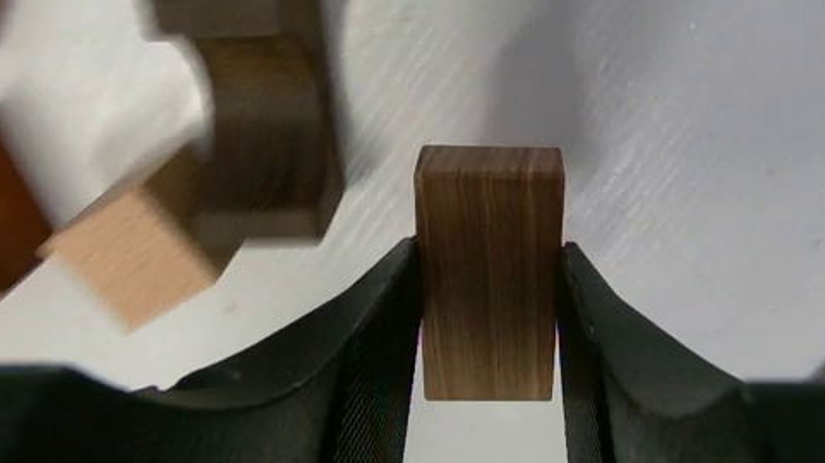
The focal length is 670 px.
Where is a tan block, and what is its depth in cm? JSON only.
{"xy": [131, 246], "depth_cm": 15.6}
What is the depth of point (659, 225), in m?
0.191
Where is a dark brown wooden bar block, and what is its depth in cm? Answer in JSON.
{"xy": [489, 203], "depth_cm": 13.3}
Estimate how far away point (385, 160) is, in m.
0.180
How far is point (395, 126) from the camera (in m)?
0.177
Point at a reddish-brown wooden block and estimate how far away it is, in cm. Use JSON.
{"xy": [9, 225], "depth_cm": 17.1}
